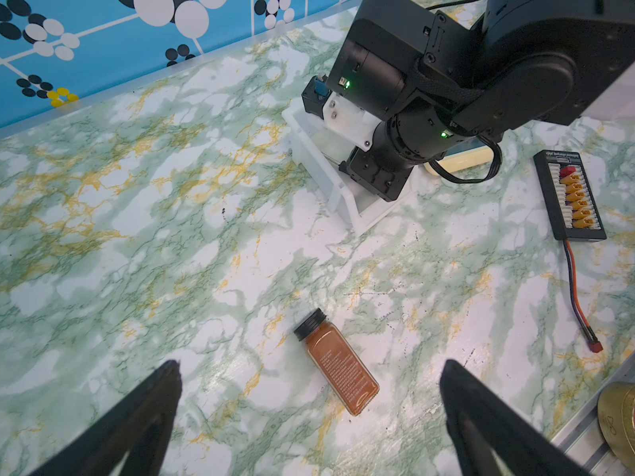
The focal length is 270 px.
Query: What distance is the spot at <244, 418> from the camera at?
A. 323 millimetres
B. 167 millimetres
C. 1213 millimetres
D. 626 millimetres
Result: A
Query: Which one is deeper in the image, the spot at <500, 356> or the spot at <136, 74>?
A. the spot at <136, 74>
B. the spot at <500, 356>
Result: A
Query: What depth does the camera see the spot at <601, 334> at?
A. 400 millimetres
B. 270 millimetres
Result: A
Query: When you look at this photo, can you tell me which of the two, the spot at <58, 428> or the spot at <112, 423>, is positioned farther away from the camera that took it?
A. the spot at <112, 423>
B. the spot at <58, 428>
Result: B
